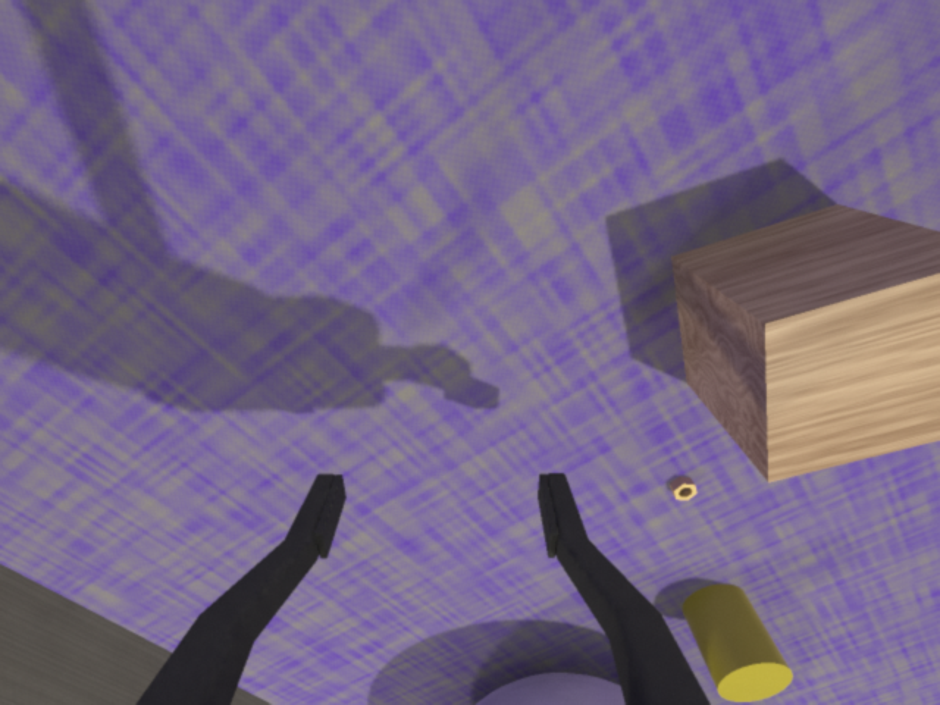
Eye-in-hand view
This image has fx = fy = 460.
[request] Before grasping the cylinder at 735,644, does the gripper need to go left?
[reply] Nope
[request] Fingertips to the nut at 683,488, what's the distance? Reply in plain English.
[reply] The nut at 683,488 lies roughly 12.6 cm from the fingertips.
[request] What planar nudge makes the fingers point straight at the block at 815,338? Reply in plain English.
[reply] The alignment correction needed for the block at 815,338 in the gripper's own frame is 9.6 cm to the right and 6.3 cm up.
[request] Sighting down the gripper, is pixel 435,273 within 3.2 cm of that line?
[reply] Nope
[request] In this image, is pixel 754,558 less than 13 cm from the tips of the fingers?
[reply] Nope
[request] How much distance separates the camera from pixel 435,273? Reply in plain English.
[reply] The distance between the lens and pixel 435,273 is 16.3 cm.
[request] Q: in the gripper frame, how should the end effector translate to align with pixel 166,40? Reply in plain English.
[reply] The gripper is lined up with pixel 166,40 once it moves 7.4 cm to the left and 13.0 cm up.
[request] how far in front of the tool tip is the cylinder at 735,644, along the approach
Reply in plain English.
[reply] The along-axis distance from the fingertips to the cylinder at 735,644 works out to 1.4 cm.
